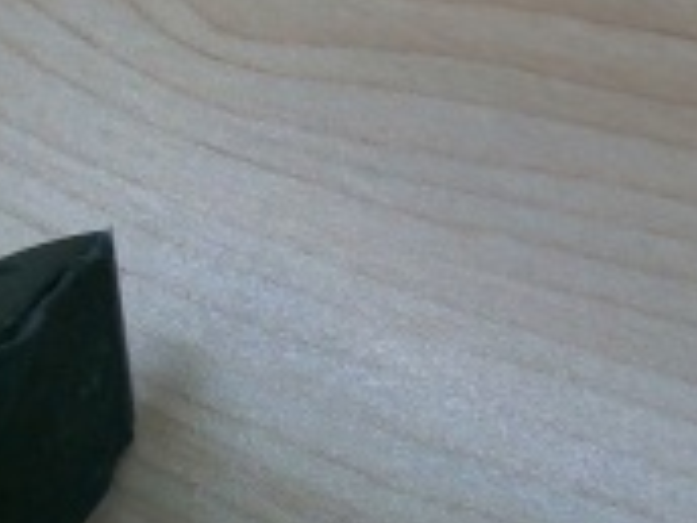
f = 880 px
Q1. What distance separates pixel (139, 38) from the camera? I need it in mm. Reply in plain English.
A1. It's roughly 123 millimetres from the lens.

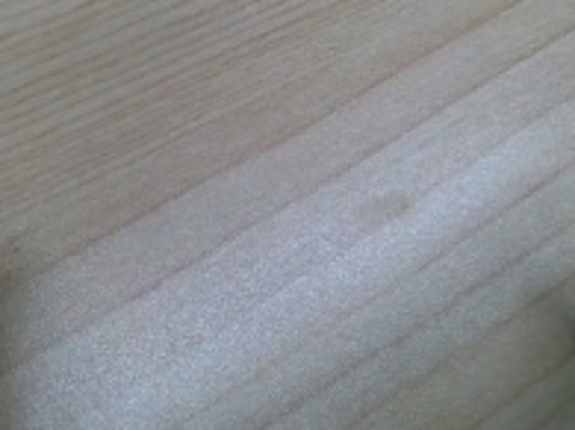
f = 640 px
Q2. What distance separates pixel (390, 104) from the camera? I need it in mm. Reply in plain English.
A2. It's roughly 122 millimetres from the lens.

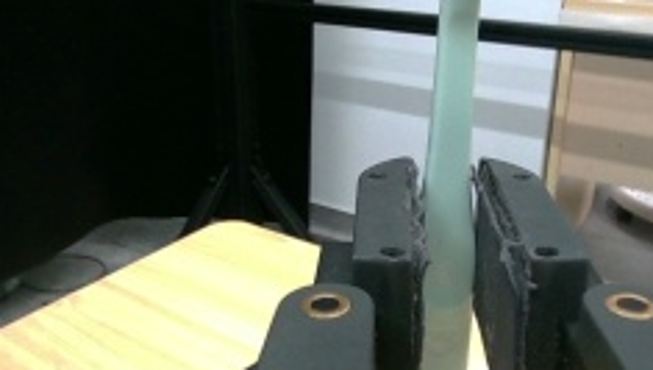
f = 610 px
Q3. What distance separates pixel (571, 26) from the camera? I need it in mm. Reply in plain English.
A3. It's roughly 1037 millimetres from the lens.

